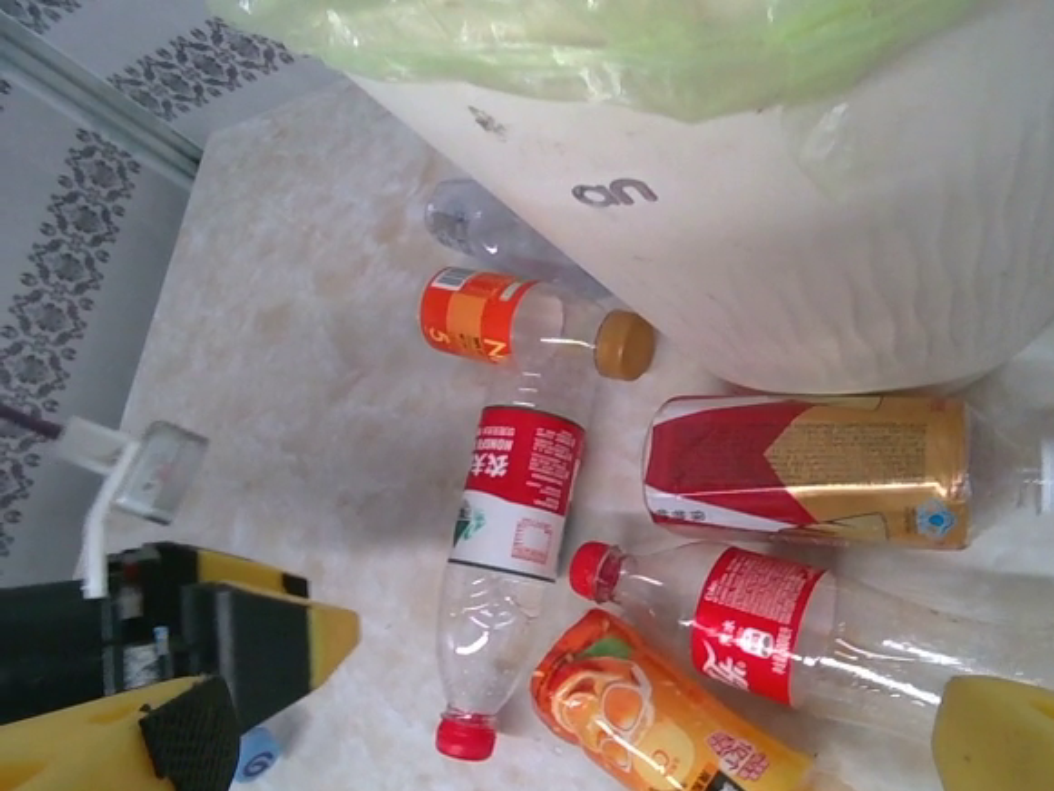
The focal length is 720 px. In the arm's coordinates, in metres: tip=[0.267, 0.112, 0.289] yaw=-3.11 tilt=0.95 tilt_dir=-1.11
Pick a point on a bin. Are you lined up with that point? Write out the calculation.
Bin: pixel (871, 220)
Spot straight below the gripper: (885, 717)
Error right in the image ≈ 0.040 m
Error up in the image ≈ 0.125 m
Image right, in the arm's axes = (cos(yaw), sin(yaw)) = (cos(-3.11), sin(-3.11)) = (-1.000, -0.032)
Image up, in the arm's axes = (-sin(yaw), cos(yaw)) = (0.032, -1.000)
Move = error right * image right + error up * image up = 0.040 * (-1.000, -0.032) + 0.125 * (0.032, -1.000) = (-0.036, -0.126) m
Goal = tip + move = (0.267, 0.112) + (-0.036, -0.126) = (0.231, -0.014) m
Length of the move = sqrt((-0.036)^2 + (-0.126)^2) = 0.131 m
Lined up (within 0.02 m)? 0.131 >= 0.02, so no
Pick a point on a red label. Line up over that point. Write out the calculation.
Red label: pixel (780, 626)
Spot straight below the gripper: (885, 717)
Error right in the image ≈ -0.031 m
Error up in the image ≈ 0.036 m
Image right, in the arm's axes = (cos(yaw), sin(yaw)) = (cos(-3.11), sin(-3.11)) = (-1.000, -0.032)
Image up, in the arm's axes = (-sin(yaw), cos(yaw)) = (0.032, -1.000)
Move = error right * image right + error up * image up = -0.031 * (-1.000, -0.032) + 0.036 * (0.032, -1.000) = (0.032, -0.035) m
Goal = tip + move = (0.267, 0.112) + (0.032, -0.035) = (0.299, 0.077) m
Length of the move = sqrt(0.032^2 + (-0.035)^2) = 0.047 m
Lined up before the move (within 0.02 m)? 0.047 >= 0.02, so no
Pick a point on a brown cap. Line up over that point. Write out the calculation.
Brown cap: pixel (626, 345)
Spot straight below the gripper: (885, 717)
Error right in the image ≈ -0.106 m
Error up in the image ≈ 0.199 m
Image right, in the arm's axes = (cos(yaw), sin(yaw)) = (cos(-3.11), sin(-3.11)) = (-1.000, -0.032)
Image up, in the arm's axes = (-sin(yaw), cos(yaw)) = (0.032, -1.000)
Move = error right * image right + error up * image up = -0.106 * (-1.000, -0.032) + 0.199 * (0.032, -1.000) = (0.112, -0.196) m
Goal = tip + move = (0.267, 0.112) + (0.112, -0.196) = (0.379, -0.084) m
Length of the move = sqrt(0.112^2 + (-0.196)^2) = 0.226 m
Lined up before the move (within 0.02 m)? 0.226 >= 0.02, so no
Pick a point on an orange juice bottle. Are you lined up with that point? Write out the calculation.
Orange juice bottle: pixel (690, 744)
Spot straight below the gripper: (885, 717)
Error right in the image ≈ -0.076 m
Error up in the image ≈ -0.009 m
Image right, in the arm's axes = (cos(yaw), sin(yaw)) = (cos(-3.11), sin(-3.11)) = (-1.000, -0.032)
Image up, in the arm's axes = (-sin(yaw), cos(yaw)) = (0.032, -1.000)
Move = error right * image right + error up * image up = -0.076 * (-1.000, -0.032) + (-0.009) * (0.032, -1.000) = (0.076, 0.011) m
Goal = tip + move = (0.267, 0.112) + (0.076, 0.011) = (0.343, 0.123) m
Length of the move = sqrt(0.076^2 + 0.011^2) = 0.077 m
Lined up (within 0.02 m)? 0.077 >= 0.02, so no
